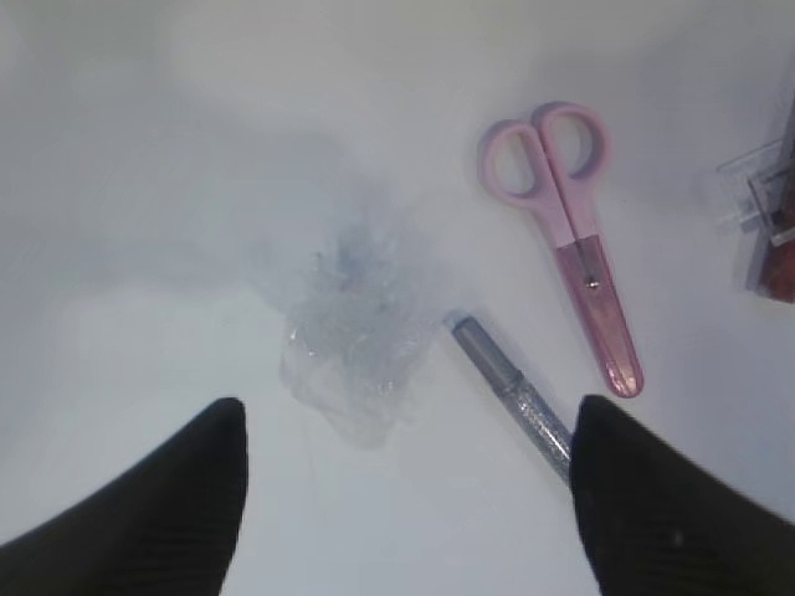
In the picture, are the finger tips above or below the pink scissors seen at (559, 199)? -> below
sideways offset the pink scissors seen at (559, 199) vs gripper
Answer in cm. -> 6.3 cm right
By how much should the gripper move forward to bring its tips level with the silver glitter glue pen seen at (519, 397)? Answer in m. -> 0.112 m
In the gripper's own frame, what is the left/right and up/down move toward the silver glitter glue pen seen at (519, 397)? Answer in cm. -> 4.6 cm right, then 6.1 cm down
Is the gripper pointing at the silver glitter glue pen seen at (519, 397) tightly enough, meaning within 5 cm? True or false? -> false
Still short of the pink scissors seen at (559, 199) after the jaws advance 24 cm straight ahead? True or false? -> false
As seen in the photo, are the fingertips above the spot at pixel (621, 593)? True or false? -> true
